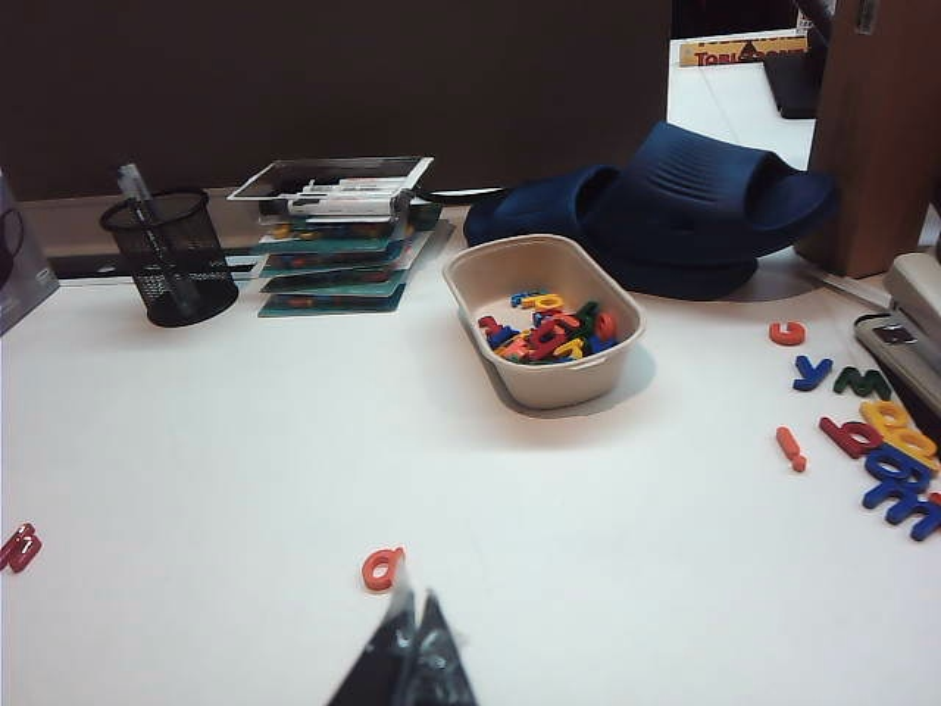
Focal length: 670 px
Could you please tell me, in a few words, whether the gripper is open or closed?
Almost fully closed.
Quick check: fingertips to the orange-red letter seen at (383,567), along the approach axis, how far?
18.4 centimetres
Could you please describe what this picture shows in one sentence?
A dark gripper reaches over a white table with colourful plastic letters scattered on it, along with a beige container of more letters, a black mesh pen holder, some stacked clear packs and dark blue slide sandals.
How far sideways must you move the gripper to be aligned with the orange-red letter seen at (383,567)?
4.7 centimetres to the left
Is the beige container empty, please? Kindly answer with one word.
No
